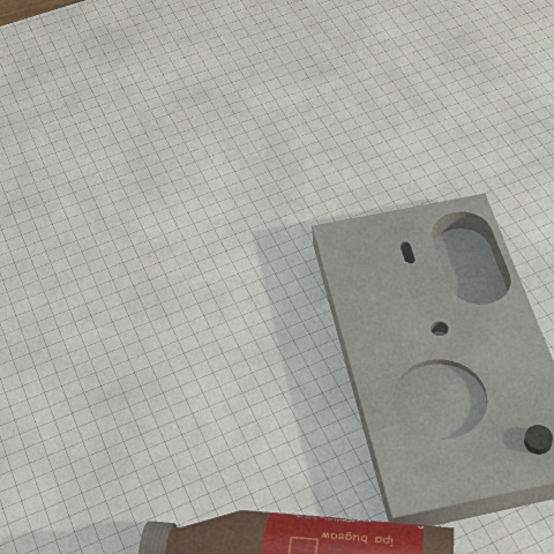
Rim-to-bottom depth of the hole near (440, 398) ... 5 mm
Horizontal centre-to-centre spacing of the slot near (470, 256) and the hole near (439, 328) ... 58 mm
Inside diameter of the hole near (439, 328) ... 11 mm
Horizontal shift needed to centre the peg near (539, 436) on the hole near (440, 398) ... 59 mm
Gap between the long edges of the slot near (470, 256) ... 38 mm
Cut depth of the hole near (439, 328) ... 10 mm
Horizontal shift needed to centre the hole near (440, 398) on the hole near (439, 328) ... 48 mm
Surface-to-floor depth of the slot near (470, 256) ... 16 mm
